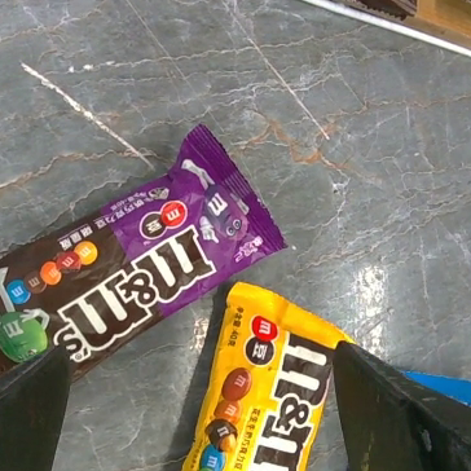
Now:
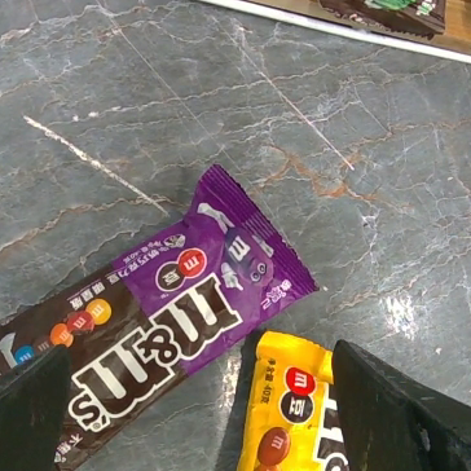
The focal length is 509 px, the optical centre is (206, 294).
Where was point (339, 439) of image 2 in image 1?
[295, 381]
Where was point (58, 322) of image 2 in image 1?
[48, 260]
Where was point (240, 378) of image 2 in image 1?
[210, 323]
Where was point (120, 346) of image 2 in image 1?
[104, 286]
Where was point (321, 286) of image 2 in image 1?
[290, 245]
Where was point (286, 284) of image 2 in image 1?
[258, 240]
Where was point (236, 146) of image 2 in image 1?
[221, 109]
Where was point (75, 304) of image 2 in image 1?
[64, 245]
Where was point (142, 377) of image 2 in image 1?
[122, 315]
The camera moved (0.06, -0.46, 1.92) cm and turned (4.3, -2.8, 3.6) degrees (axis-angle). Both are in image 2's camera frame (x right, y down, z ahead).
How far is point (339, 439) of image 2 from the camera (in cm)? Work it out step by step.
Same point in image 1: (295, 381)
Lens distortion: small
Corrected for the turn = (295, 381) rotated by (-4.3, 2.8, -3.6) degrees = (329, 415)
Disparity in y = 415 − 439 = -24 px
Pixels from centre = 415 − 294 = 121 px
Depth = (focal length × move down − pixels from centre × move ahead) ÷ disparity = (509 × (-0.46) − 121 × 1.92) ÷ (-24) = (-234.14 − 232.32) ÷ (-24) = -466.46 ÷ (-24) = 19.4 cm
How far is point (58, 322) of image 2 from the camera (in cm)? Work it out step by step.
Same point in image 1: (48, 260)
Lens distortion: small
Corrected for the turn = (48, 260) rotated by (-4.3, 2.8, -3.6) degrees = (74, 307)
Disparity in x = 74 − 58 = 16 px
Pixels from centre = 74 − 206 = -132 px
Depth = (focal length × move right − pixels from centre × move ahead) ÷ disparity = (509 × 0.06 − (-132) × 1.92) ÷ 16 = (30.54 − (-253.44)) ÷ 16 = 283.98 ÷ 16 = 17.7 cm
